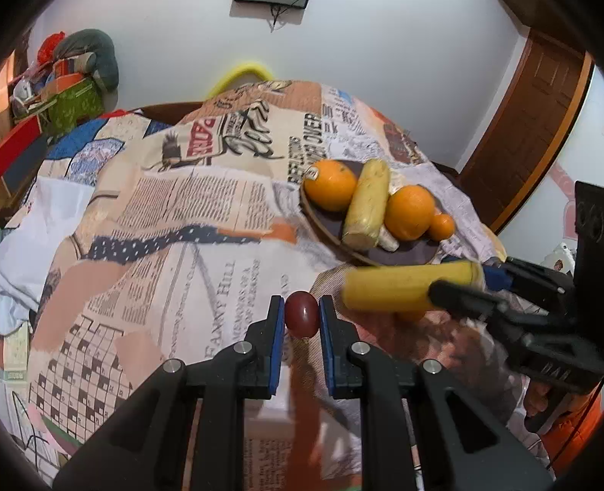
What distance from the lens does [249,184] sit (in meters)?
0.254

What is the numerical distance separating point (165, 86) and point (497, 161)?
2.653 meters

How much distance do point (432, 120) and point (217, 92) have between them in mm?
1661

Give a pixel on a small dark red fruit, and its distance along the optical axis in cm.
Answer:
(301, 313), 11.1 cm

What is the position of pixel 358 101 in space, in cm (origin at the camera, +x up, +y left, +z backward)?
(46.2, -18.1, -63.5)

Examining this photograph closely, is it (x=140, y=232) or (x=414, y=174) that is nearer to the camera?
(x=140, y=232)

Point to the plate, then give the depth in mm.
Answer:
(330,232), 229 mm

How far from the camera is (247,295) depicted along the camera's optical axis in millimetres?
173

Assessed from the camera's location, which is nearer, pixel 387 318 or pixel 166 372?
pixel 166 372

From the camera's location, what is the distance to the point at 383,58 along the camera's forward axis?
1109 millimetres

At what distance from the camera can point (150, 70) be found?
87.8cm

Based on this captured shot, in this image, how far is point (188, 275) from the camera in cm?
16.9

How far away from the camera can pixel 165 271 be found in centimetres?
16.7

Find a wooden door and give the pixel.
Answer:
[530,132]

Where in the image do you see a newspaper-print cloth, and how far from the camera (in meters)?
(181, 211), 0.215 meters

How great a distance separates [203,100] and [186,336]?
1503 millimetres

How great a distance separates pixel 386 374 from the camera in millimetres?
63

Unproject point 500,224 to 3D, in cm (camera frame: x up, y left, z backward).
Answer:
(12.8, -120.7, -104.7)

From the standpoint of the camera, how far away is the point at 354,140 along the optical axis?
486 millimetres

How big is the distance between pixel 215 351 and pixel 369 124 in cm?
62.6

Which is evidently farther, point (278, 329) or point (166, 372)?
point (278, 329)
